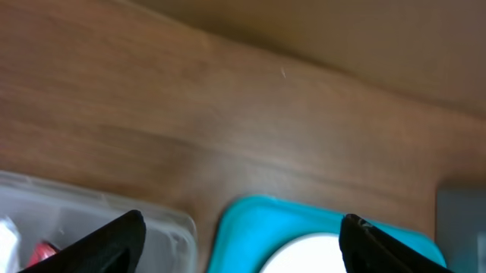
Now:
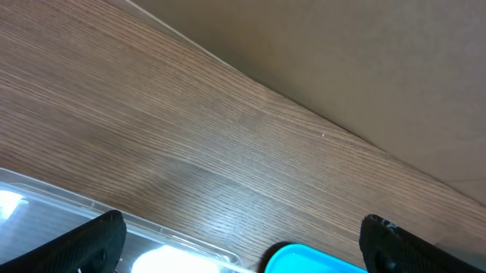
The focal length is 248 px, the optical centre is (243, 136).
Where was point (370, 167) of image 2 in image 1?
[348, 101]
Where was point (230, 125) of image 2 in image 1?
[169, 81]
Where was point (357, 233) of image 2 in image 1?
[336, 178]
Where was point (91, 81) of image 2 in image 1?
[9, 60]
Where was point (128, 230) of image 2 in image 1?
[64, 206]
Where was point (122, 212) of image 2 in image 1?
[59, 188]
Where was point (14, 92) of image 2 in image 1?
out of view
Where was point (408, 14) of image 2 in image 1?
out of view
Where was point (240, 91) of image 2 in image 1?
[177, 42]
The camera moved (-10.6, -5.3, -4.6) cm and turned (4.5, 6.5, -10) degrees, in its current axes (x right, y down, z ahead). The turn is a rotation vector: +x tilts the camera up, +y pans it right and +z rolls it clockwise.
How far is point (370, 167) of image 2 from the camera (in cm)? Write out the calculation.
Match in image 1: (348, 101)
Lens distortion: small
Without the rotation = (348, 101) rotated by (-4.5, -6.5, 10) degrees = (318, 137)
Shift in x = 318 - 370 = -52 px
Pixels from centre = 318 - 243 = 75 px
Depth = (focal length × move right - pixels from centre × move ahead) / shift = (248 × (-10.6) - 75 × (-4.6)) / (-52) = (-2628.8 - (-345)) / (-52) = -2283.8 / (-52) = 43.9 cm
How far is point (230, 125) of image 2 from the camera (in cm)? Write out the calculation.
Match in image 1: (169, 81)
Lens distortion: small
Without the rotation = (169, 81) rotated by (-4.5, -6.5, 10) degrees = (148, 85)
Shift in x = 148 - 230 = -82 px
Pixels from centre = 148 - 243 = -95 px
Depth = (focal length × move right - pixels from centre × move ahead) / shift = (248 × (-10.6) - (-95) × (-4.6)) / (-82) = (-2628.8 - 437) / (-82) = -3065.8 / (-82) = 37.4 cm
